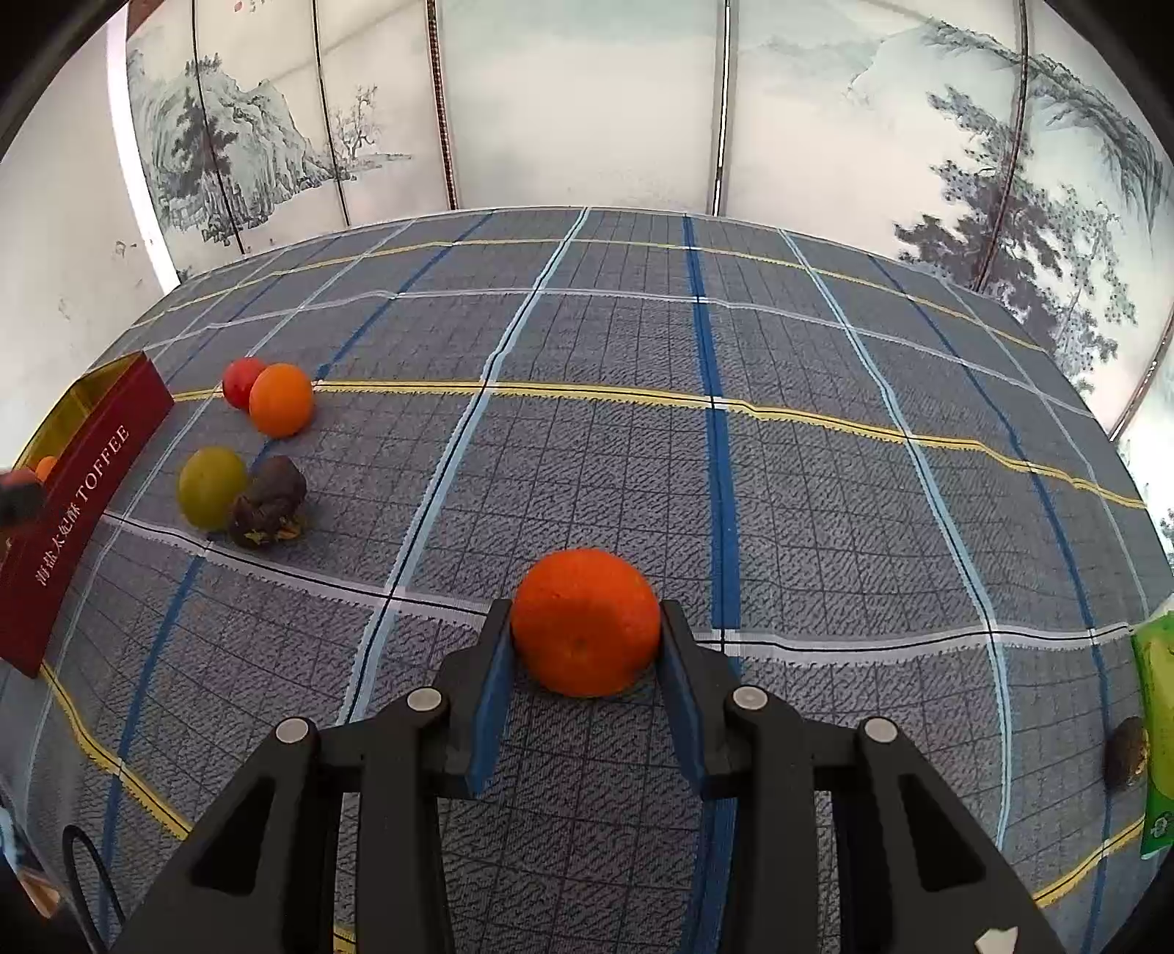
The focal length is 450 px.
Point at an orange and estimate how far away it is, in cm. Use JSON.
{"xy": [585, 622], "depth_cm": 9.9}
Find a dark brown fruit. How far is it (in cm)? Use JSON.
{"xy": [270, 501], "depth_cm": 13.1}
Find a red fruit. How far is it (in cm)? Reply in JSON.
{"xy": [241, 382], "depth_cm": 19.2}
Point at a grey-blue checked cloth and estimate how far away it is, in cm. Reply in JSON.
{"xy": [734, 456], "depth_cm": 17.0}
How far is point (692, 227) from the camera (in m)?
0.369
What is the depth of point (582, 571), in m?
0.103
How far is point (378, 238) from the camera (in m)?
0.400
